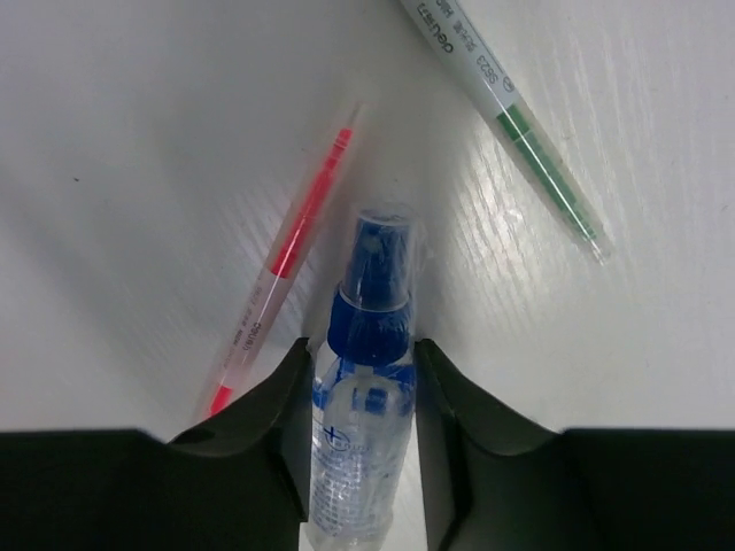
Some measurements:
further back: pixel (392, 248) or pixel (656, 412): pixel (656, 412)
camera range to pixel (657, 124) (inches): 4
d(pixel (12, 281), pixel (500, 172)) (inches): 6
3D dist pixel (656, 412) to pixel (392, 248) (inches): 5
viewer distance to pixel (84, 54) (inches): 4
